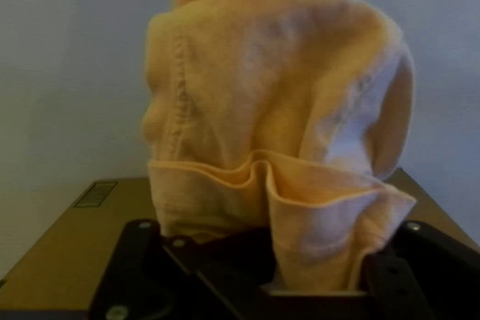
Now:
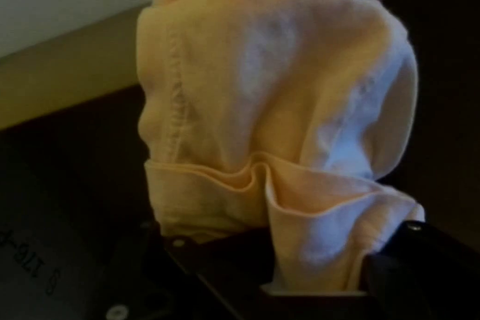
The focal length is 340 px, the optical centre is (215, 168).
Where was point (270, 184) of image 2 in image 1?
moved
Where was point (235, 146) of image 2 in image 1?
moved
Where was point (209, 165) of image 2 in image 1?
moved
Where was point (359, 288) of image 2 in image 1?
on the gripper
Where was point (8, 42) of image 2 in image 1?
[113, 172]
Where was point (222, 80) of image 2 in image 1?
moved
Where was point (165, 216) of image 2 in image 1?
moved
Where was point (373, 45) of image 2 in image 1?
moved
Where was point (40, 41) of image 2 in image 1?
[137, 177]
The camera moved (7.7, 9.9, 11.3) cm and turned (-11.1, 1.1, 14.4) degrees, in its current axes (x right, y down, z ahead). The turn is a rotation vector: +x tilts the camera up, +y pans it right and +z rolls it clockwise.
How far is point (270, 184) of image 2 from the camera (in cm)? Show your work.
Match in image 1: it moved, so can't triangulate
Depth ≈ 11.0 cm
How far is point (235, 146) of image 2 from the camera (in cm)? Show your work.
Match in image 1: it moved, so can't triangulate
Depth ≈ 11.3 cm
